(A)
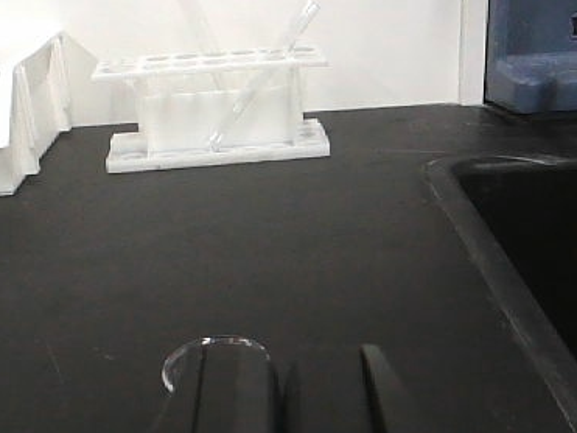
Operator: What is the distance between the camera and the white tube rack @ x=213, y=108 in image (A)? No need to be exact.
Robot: Around 76 centimeters
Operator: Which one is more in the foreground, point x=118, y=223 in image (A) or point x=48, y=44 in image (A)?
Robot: Point x=118, y=223 in image (A)
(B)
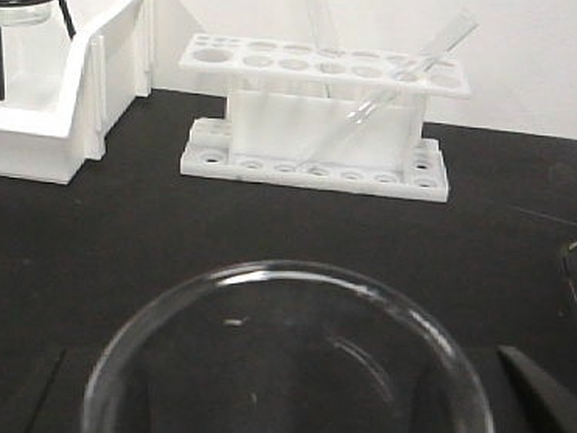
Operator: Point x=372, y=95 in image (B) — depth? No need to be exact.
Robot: Around 61 centimeters
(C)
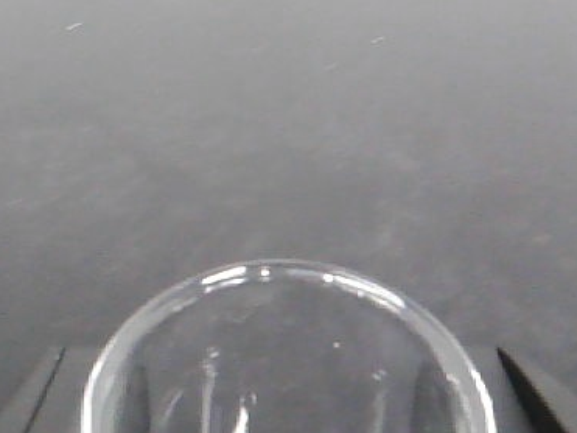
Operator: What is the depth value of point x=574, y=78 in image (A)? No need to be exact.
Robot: Around 79 centimeters
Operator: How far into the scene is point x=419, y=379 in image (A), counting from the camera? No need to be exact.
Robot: Around 43 centimeters
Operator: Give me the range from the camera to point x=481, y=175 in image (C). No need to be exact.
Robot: Around 24 centimeters
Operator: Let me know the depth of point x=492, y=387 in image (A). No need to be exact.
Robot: Around 42 centimeters
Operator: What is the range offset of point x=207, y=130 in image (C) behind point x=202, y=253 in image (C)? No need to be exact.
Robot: Around 4 centimeters
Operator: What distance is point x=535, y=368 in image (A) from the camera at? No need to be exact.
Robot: Around 43 centimeters
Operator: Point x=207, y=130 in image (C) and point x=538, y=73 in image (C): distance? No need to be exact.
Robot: Around 13 centimeters
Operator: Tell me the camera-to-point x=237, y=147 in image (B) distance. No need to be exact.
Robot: Around 64 centimeters
